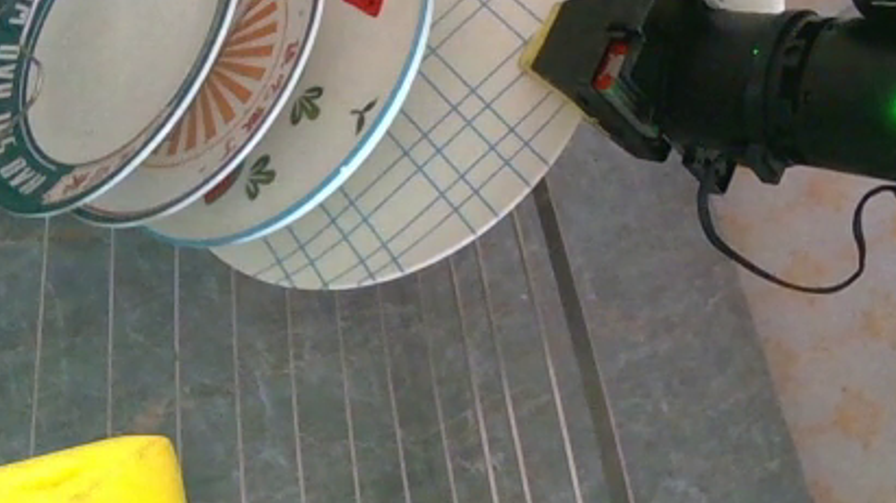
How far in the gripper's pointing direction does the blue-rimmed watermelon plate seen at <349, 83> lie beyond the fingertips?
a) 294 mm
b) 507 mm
a

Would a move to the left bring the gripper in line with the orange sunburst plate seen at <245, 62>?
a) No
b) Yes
b

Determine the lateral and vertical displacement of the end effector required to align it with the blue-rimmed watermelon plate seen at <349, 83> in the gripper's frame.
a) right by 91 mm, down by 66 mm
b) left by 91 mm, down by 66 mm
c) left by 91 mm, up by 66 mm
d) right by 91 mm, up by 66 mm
b

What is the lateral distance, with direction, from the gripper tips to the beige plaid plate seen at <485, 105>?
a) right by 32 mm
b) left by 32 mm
b

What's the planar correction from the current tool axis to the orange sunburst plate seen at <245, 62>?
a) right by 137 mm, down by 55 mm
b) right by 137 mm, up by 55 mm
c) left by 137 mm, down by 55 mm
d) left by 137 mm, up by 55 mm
c

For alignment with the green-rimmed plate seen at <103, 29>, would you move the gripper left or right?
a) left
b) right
a

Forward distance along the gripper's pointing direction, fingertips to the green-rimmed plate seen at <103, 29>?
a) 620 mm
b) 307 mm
b

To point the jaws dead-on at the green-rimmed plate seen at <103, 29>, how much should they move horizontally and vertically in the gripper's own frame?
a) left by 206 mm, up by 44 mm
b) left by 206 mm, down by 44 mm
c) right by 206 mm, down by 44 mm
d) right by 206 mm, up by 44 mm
b

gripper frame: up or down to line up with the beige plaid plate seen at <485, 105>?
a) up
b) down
b

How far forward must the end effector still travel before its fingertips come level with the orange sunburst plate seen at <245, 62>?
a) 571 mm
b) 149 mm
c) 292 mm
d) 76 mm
c

